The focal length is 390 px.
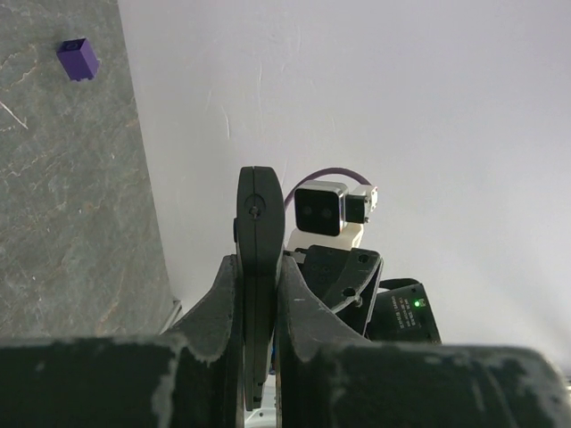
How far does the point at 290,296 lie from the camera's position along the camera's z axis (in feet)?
0.33

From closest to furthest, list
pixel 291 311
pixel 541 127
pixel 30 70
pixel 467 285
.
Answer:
pixel 291 311 → pixel 30 70 → pixel 541 127 → pixel 467 285

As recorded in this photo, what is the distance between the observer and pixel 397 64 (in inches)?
29.78

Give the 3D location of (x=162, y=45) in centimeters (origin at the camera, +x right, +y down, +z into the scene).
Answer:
(-23.8, -32.6, 73.3)

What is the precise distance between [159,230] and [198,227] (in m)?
0.08

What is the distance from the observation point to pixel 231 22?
733 millimetres

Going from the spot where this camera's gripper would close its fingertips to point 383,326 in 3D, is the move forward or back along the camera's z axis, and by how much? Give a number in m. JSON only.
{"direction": "forward", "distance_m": 0.184}

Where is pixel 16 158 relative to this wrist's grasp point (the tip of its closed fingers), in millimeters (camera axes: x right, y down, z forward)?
(-260, -75, 222)

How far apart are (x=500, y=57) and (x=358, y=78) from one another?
272mm

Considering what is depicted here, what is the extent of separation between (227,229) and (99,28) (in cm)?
43.1

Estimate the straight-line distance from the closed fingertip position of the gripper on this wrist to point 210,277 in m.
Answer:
0.71

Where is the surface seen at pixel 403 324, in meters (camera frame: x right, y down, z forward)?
(0.099, 0.093, 0.330)

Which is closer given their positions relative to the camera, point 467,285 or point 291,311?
point 291,311

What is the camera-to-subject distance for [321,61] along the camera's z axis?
0.75 m

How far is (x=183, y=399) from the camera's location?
0.03 metres

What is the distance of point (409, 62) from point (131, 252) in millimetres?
623

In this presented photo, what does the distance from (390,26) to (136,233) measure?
0.61 metres

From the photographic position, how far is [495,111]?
776 mm

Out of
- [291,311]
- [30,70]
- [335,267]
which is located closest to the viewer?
[291,311]

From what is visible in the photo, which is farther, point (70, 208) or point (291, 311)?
point (70, 208)

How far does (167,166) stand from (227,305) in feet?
2.40

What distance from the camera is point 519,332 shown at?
878 mm

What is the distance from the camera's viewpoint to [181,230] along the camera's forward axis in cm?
80.5

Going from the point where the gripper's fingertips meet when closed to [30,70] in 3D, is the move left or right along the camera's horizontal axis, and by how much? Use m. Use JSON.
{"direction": "left", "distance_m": 0.271}

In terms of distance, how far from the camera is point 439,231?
2.710 feet

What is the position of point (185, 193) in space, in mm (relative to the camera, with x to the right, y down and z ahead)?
(-209, -42, 791)

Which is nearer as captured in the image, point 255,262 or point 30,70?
point 255,262
